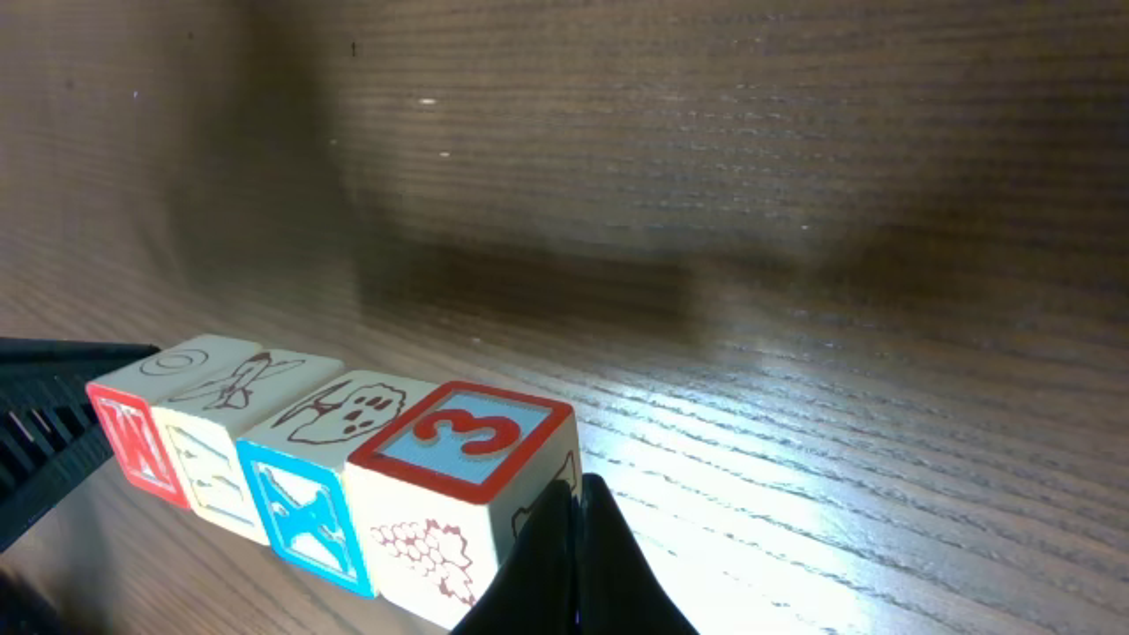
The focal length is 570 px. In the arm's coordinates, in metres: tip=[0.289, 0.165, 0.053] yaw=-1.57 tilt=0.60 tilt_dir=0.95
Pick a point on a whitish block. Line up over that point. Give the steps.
Whitish block: pixel (295, 448)
Going straight down, the gripper lands at: (676, 428)
Gap right in the image: about -0.049 m
Gap up in the image: about 0.008 m, after correcting for the viewing angle (in raw pixels, the point is below the landing spot)
Image right, in the arm's axes = (cos(yaw), sin(yaw)) = (cos(-1.57), sin(-1.57)) = (0.001, -1.000)
Image up, in the arm's axes = (-sin(yaw), cos(yaw)) = (1.000, 0.001)
Move = gap right * image right + gap up * image up = -0.049 * (0.001, -1.000) + 0.008 * (1.000, 0.001) = (0.008, 0.049) m
Target = tip + move = (0.289, 0.165) + (0.008, 0.049) = (0.297, 0.214) m
Length of the move = sqrt(0.008^2 + 0.049^2) = 0.050 m
Lined up already (within 0.02 m)? 0.050 >= 0.02, so no
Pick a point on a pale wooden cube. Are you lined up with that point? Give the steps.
Pale wooden cube: pixel (448, 475)
Going straight down, the gripper lands at: (676, 428)
Gap right in the image: about -0.014 m
Gap up in the image: about 0.009 m, after correcting for the viewing angle (in raw pixels, the point is below the landing spot)
Image right, in the arm's axes = (cos(yaw), sin(yaw)) = (cos(-1.57), sin(-1.57)) = (0.001, -1.000)
Image up, in the arm's axes = (-sin(yaw), cos(yaw)) = (1.000, 0.001)
Move = gap right * image right + gap up * image up = -0.014 * (0.001, -1.000) + 0.009 * (1.000, 0.001) = (0.009, 0.014) m
Target = tip + move = (0.289, 0.165) + (0.009, 0.014) = (0.298, 0.179) m
Length of the move = sqrt(0.009^2 + 0.014^2) = 0.017 m
Lined up (within 0.02 m)? 0.017 < 0.02, so yes
